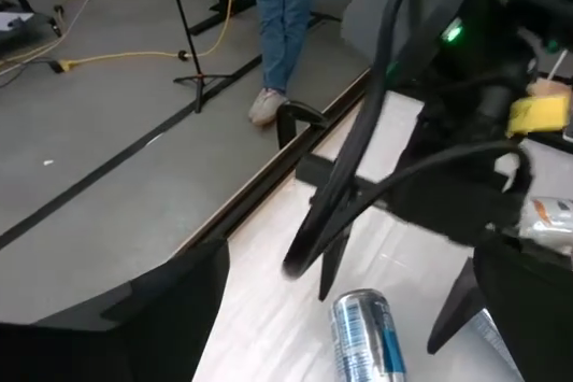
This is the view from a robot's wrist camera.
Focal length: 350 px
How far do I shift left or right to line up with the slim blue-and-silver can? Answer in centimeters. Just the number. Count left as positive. -2.8
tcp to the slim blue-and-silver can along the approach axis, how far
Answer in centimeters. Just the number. 9.7
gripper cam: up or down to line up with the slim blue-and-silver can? down
